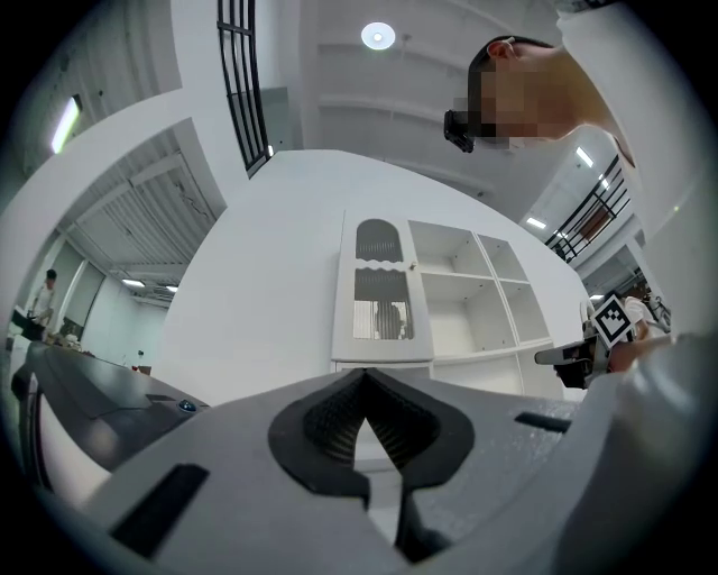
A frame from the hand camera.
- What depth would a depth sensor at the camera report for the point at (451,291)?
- 74.7 cm
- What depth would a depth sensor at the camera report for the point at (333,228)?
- 106.3 cm
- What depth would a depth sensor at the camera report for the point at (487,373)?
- 66.3 cm
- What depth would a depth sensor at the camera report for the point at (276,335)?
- 68.0 cm
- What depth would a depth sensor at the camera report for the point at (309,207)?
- 117.2 cm
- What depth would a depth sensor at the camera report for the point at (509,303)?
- 79.3 cm
